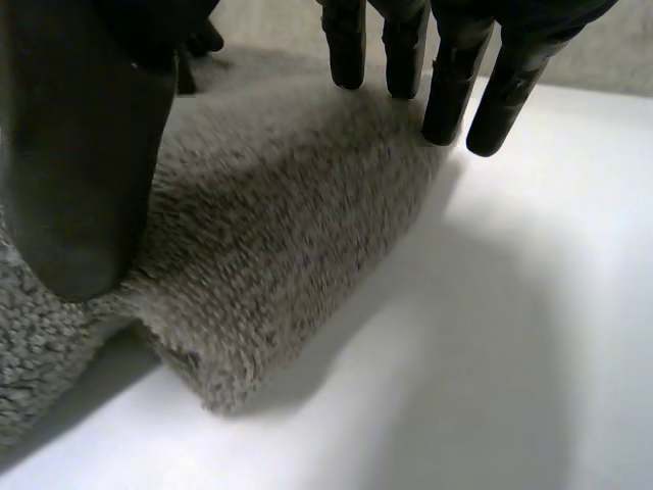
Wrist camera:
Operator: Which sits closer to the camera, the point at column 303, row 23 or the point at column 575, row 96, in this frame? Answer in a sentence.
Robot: The point at column 575, row 96 is closest.
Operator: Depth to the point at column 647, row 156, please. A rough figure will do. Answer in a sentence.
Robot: The camera is 0.34 m from the point at column 647, row 156.
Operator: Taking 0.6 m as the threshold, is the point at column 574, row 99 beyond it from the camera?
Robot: No
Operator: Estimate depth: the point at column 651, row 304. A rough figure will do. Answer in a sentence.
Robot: That's 0.21 m.
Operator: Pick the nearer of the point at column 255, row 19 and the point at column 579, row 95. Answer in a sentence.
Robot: The point at column 579, row 95 is closer to the camera.
